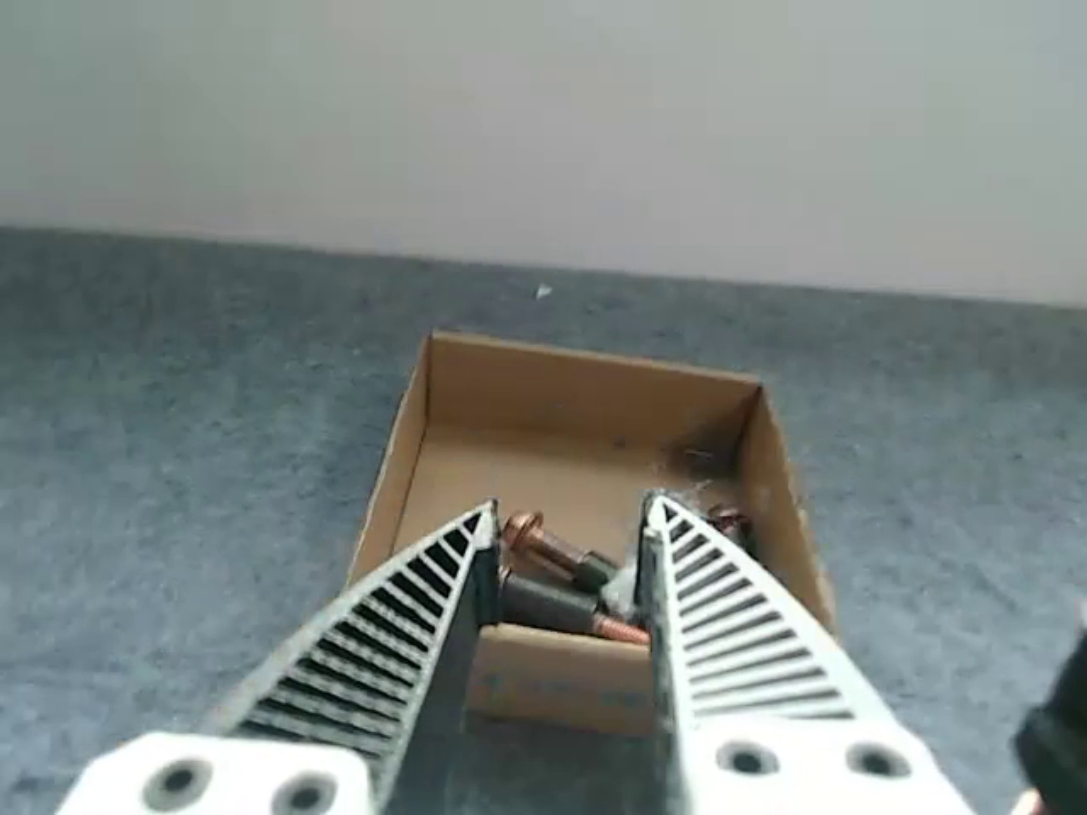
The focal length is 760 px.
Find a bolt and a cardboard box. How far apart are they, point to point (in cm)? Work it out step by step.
Bolt: pixel (586, 569), depth ≈ 28.9 cm
Cardboard box: pixel (564, 433), depth ≈ 36.7 cm
Difference across the image ≈ 4.9 cm
Depth difference = 36.7 − 28.9 = 7.8 cm
Distance = √(difference across the image² + depth difference²) = √(4.9² + 7.8²) = 9.2 cm
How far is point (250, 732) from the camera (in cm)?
8.2
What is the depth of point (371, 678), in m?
0.091
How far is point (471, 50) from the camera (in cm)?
41.1
